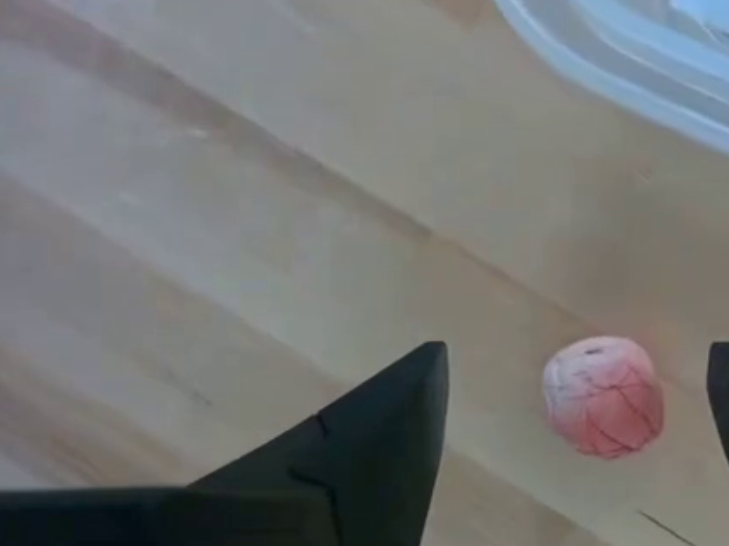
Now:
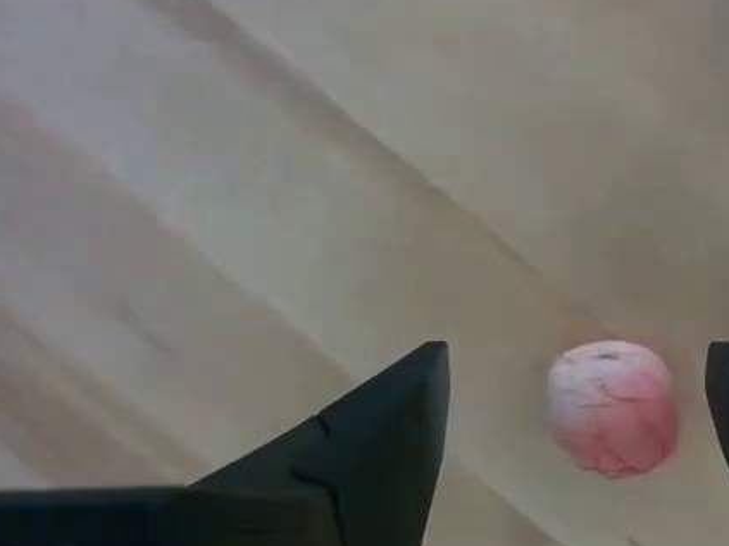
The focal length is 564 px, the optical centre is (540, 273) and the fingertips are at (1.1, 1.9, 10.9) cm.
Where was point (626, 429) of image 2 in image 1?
[615, 414]
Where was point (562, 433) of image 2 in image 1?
[558, 423]
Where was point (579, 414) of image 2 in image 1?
[571, 405]
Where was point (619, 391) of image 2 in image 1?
[604, 381]
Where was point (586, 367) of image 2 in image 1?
[574, 363]
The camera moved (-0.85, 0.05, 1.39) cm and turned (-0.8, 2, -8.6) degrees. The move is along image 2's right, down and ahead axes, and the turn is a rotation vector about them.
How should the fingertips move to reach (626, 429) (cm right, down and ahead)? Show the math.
Same point in image 1: (615, 414)
Lens distortion: small
Corrected for the turn = (615, 414) rotated by (0.8, -2, 8.6) degrees = (574, 413)
Parallax in x = 574 − 626 = -52 px
Pixels from centre = 574 − 540 = 34 px
Depth = (focal length × move right − pixels from centre × move ahead) ÷ parallax = (564 × (-0.85) − 34 × 1.39) ÷ (-52) = (-479.4 − 47.26) ÷ (-52) = -526.66 ÷ (-52) = 10.1 cm
Right of the camera = (x − centre x) × depth ÷ focal length = (626 − 540) × 10.1 ÷ 564 = 1.5 cm
Down from the camera = (y − centre y) × depth ÷ focal length = (429 − 273) × 10.1 ÷ 564 = 2.8 cm
Offset = (right, down, depth) − fingertips = (1.5, 2.8, 10.1) − (1.1, 1.9, 10.9) = (0.4, 0.9, -0.8) cm
Between the fingers? yes
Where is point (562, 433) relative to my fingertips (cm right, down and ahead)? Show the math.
Same point in image 1: (558, 423)
Lens distortion: small
Corrected for the turn = (558, 423) rotated by (0.8, -2, 8.6) degrees = (516, 414)
Parallax in x = 516 − 562 = -46 px
Pixels from centre = 516 − 540 = -24 px
Depth = (focal length × move right − pixels from centre × move ahead) ÷ parallax = (564 × (-0.85) − (-24) × 1.39) ÷ (-46) = (-479.4 − (-33.36)) ÷ (-46) = -446.04 ÷ (-46) = 9.7 cm
Right of the camera = (x − centre x) × depth ÷ focal length = (562 − 540) × 9.7 ÷ 564 = 0.4 cm
Down from the camera = (y − centre y) × depth ÷ focal length = (433 − 273) × 9.7 ÷ 564 = 2.8 cm
Offset = (right, down, depth) − fingertips = (0.4, 2.8, 9.7) − (1.1, 1.9, 10.9) = (-0.7, 0.9, -1.2) cm
Between the fingers? yes
